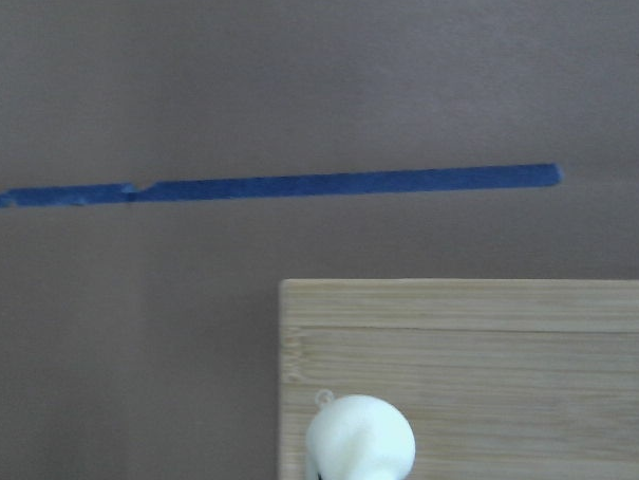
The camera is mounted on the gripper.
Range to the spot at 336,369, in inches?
7.7 inches.
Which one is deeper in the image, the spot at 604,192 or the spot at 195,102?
The spot at 195,102.
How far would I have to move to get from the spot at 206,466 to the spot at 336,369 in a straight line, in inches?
3.0 inches.
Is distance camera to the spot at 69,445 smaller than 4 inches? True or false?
False.
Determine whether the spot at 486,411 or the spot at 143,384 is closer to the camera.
The spot at 486,411.
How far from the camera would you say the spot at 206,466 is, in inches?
8.5 inches.
